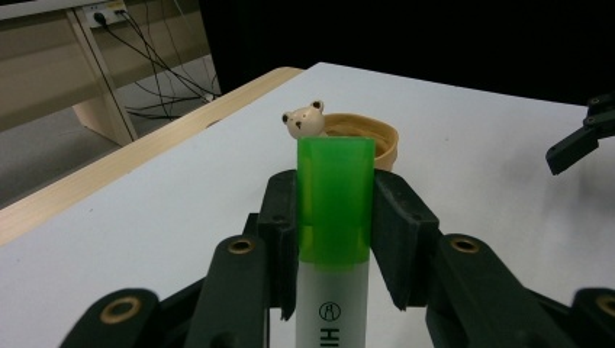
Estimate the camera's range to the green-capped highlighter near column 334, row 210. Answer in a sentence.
Looking through the camera, the green-capped highlighter near column 334, row 210 is about 93 mm away.

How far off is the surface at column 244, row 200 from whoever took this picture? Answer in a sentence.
The camera is separated from the surface at column 244, row 200 by 316 mm.

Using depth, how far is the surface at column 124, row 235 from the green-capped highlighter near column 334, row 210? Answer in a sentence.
The Euclidean distance from the surface at column 124, row 235 to the green-capped highlighter near column 334, row 210 measures 266 mm.

